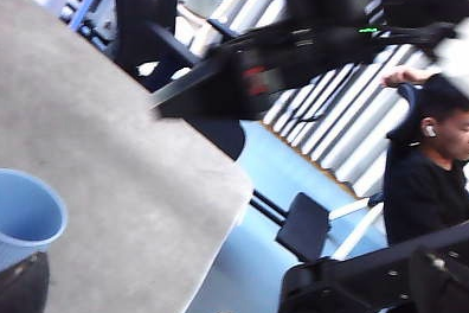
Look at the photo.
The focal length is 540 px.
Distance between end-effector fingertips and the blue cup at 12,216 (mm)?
410
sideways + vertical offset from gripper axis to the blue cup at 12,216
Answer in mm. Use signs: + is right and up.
-198, -149
